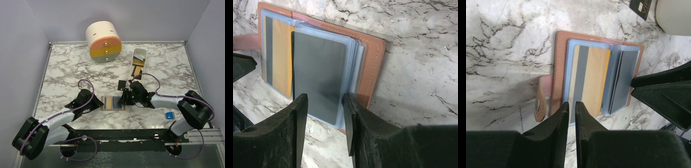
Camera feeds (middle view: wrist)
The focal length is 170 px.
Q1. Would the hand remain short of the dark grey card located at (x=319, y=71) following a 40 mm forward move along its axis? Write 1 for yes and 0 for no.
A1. 0

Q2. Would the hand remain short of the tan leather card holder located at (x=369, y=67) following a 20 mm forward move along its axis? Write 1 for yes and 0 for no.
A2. 0

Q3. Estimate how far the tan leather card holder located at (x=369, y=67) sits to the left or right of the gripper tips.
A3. 35 mm right

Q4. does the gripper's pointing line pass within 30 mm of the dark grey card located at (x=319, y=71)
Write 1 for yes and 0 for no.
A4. 1

